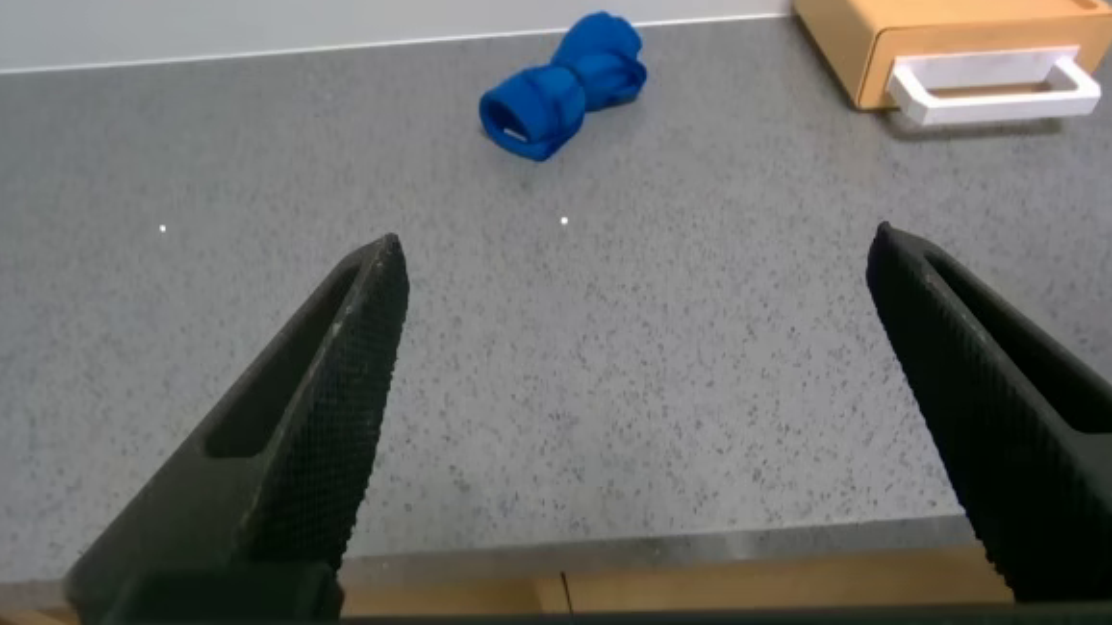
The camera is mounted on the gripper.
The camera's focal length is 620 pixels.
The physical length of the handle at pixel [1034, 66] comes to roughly 5.5 in.
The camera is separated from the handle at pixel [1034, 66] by 18.2 in.
